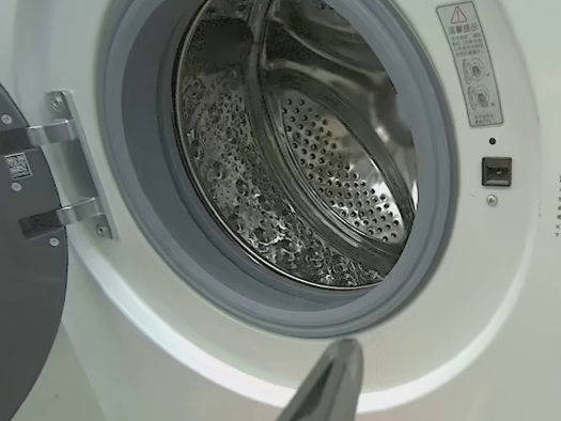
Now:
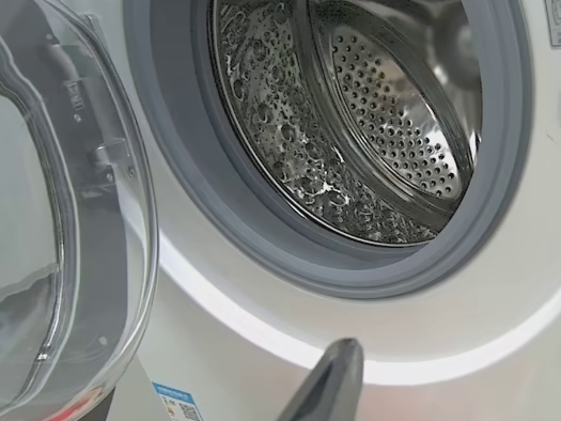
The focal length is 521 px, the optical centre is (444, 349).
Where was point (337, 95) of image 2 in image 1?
[287, 152]
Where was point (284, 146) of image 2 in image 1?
[238, 200]
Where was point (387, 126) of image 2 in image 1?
[335, 179]
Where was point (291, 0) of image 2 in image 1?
[243, 68]
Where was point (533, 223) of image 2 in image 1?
[464, 267]
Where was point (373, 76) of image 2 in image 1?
[320, 134]
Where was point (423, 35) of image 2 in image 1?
[366, 99]
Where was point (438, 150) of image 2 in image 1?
[383, 199]
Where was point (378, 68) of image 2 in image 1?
[325, 128]
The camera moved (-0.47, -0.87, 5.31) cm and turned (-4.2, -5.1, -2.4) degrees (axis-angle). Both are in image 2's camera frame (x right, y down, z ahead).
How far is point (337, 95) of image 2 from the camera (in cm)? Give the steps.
In image 1: (287, 152)
Lens distortion: small
Without the rotation = (287, 152) rotated by (4.2, 5.1, 2.4) degrees = (342, 106)
Disparity in y = 106 - 95 = 11 px
Pixels from centre = 106 - 349 = -243 px
Depth = (focal length × move down - pixels from centre × move ahead) / disparity = (521 × (-0.87) - (-243) × 5.31) / 11 = (-453.27 - (-1290.33)) / 11 = 837.06 / 11 = 76.1 cm
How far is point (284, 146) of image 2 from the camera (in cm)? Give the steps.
In image 1: (238, 200)
Lens distortion: small
Without the rotation = (238, 200) rotated by (4.2, 5.1, 2.4) degrees = (293, 155)
Disparity in x = 293 - 284 = 9 px, too small to triangulate
Estimated depth ≈ 67.5 cm
